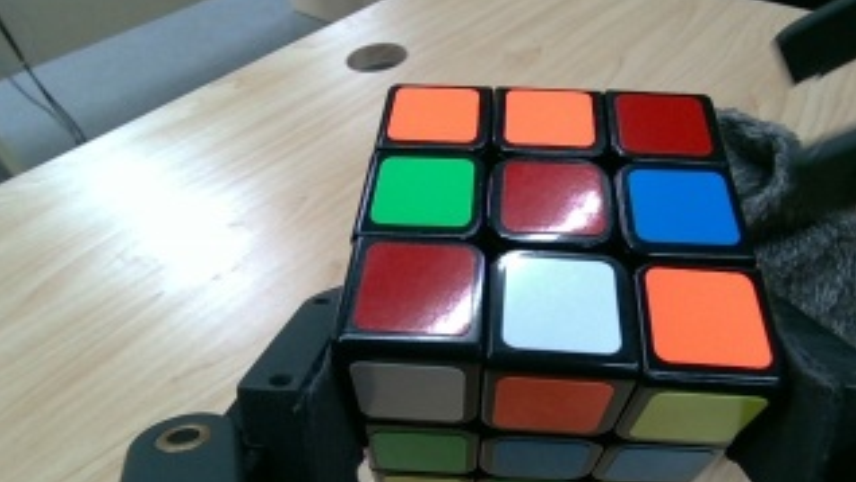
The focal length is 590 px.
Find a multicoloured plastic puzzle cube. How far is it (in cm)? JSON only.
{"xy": [561, 354], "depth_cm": 7.7}
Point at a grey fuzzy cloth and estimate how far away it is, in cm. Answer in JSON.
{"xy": [822, 254], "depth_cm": 23.4}
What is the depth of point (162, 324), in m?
0.29
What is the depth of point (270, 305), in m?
0.29
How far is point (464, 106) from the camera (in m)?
0.10
